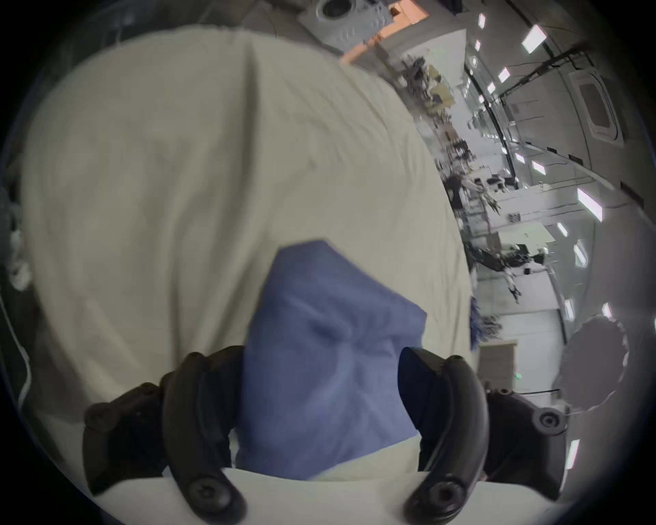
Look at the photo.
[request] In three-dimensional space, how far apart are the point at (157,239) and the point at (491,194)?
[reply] approx. 451.1 cm
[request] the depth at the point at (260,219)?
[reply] approx. 15.9 cm
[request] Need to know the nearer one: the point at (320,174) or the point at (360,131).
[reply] the point at (320,174)
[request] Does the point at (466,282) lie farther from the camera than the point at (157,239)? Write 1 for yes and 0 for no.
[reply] 1
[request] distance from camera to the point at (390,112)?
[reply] approx. 46.8 cm
